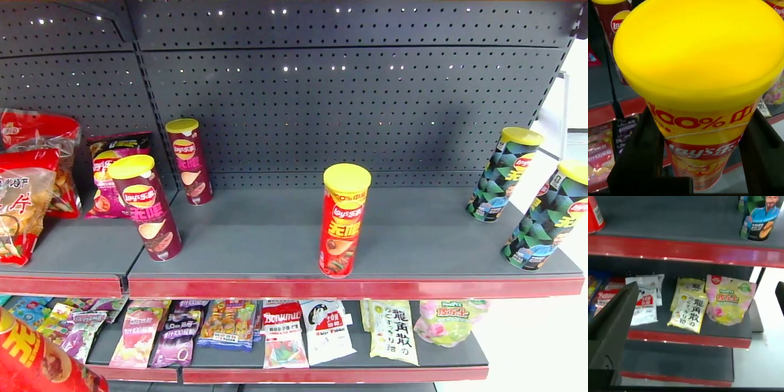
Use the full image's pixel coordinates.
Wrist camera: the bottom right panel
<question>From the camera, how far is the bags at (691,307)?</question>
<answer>75.0 centimeters.</answer>
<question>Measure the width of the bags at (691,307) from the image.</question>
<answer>Something like 11.7 centimeters.</answer>
